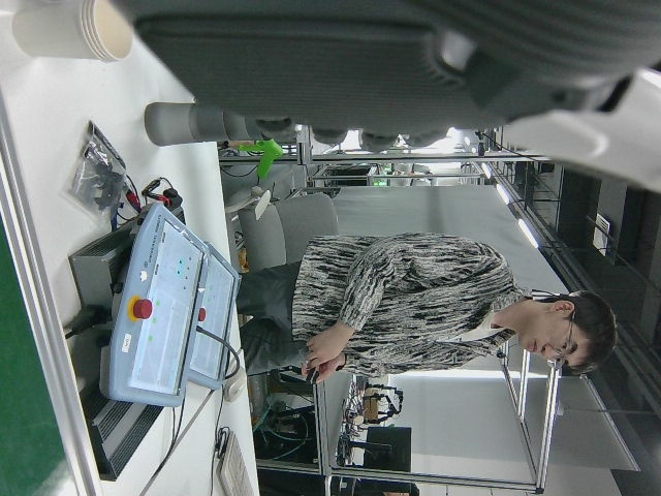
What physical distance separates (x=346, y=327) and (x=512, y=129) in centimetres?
132.9

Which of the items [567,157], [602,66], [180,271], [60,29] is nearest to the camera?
[602,66]

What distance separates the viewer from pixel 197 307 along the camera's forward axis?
2.927 feet

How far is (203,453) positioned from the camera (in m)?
1.112

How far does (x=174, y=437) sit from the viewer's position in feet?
3.186

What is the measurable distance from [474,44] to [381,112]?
0.025 meters

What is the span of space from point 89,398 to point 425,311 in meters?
1.014

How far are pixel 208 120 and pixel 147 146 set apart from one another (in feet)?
0.406

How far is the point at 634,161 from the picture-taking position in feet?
0.365

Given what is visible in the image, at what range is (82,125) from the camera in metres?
0.735

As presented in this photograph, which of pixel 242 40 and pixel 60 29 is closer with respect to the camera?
pixel 242 40

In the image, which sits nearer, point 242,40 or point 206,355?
point 242,40

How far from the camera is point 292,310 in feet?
5.216

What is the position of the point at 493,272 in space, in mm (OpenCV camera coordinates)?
(506, 83, 1502)

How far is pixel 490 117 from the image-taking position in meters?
0.098

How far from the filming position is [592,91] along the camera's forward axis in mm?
88

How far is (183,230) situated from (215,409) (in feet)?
1.749

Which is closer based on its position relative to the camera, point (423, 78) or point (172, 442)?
point (423, 78)

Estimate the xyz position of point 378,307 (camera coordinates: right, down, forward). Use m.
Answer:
(0.145, 0.192, 1.491)

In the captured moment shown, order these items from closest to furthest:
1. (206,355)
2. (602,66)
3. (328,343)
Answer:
(602,66)
(206,355)
(328,343)

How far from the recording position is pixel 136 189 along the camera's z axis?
86.5 cm

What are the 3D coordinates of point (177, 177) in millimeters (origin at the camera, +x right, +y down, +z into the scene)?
(-325, -144, 1002)

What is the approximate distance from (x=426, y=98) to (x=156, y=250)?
741mm
